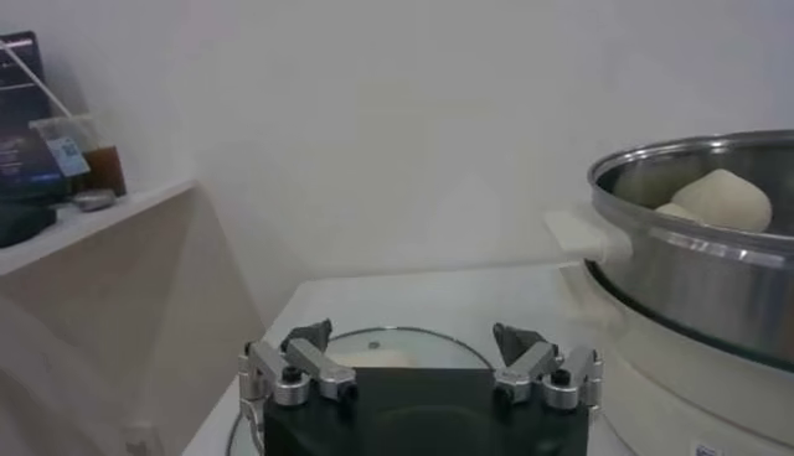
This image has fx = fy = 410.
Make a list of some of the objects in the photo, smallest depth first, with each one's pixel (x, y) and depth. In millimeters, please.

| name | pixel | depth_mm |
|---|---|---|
| metal steamer pot | [731, 291] | 219 |
| white electric cooker | [666, 392] | 277 |
| white steamed bun | [721, 197] | 357 |
| white steamed bun | [673, 210] | 382 |
| glass lid | [414, 347] | 502 |
| clear plastic container | [89, 161] | 586 |

